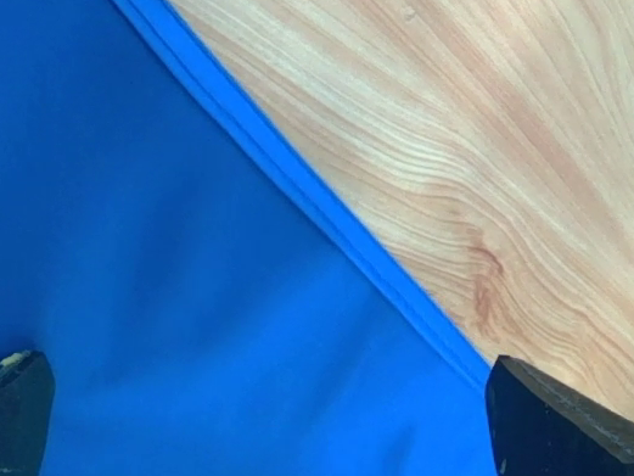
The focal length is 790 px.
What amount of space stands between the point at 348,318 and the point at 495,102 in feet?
0.214

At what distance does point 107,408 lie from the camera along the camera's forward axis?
15.9cm

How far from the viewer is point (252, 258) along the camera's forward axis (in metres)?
0.171

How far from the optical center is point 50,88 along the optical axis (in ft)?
0.463

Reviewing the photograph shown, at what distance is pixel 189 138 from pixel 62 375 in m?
0.053

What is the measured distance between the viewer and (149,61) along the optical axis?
150 mm

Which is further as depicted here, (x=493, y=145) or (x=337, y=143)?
(x=493, y=145)

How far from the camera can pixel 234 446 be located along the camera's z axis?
17.7 cm

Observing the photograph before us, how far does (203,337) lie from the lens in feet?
0.552

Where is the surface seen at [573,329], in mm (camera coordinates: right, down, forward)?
(75, 27, 235)

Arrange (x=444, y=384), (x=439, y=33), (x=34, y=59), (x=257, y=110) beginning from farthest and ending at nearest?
(x=444, y=384)
(x=439, y=33)
(x=257, y=110)
(x=34, y=59)

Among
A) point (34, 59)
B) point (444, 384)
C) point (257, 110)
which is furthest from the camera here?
point (444, 384)

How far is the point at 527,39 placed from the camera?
7.98 inches

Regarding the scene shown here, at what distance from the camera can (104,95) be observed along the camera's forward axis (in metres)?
0.147

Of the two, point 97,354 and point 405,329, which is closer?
point 97,354

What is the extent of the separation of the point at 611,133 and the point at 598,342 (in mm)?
63

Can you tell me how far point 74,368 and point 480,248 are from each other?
10.8 cm

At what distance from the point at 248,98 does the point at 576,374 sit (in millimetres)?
139

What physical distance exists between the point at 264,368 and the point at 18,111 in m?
0.077

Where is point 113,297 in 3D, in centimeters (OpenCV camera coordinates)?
(-4.1, 1.2, 15.5)

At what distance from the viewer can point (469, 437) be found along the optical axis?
21.8cm

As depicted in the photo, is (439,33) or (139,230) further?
(439,33)

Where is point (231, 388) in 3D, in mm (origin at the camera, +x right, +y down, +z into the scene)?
(-19, 34, 174)
